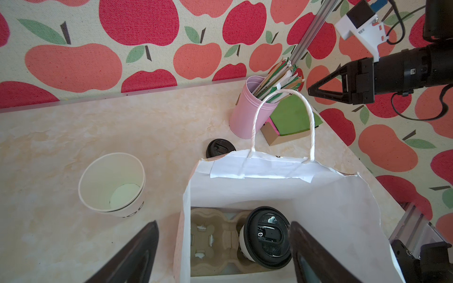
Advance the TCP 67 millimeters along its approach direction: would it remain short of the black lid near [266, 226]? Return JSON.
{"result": true}
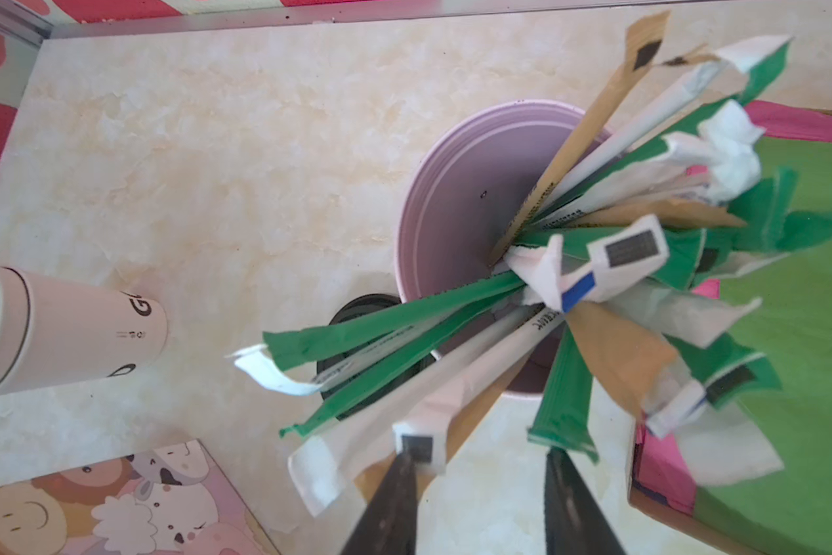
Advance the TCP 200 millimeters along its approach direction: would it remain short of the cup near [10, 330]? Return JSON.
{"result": false}
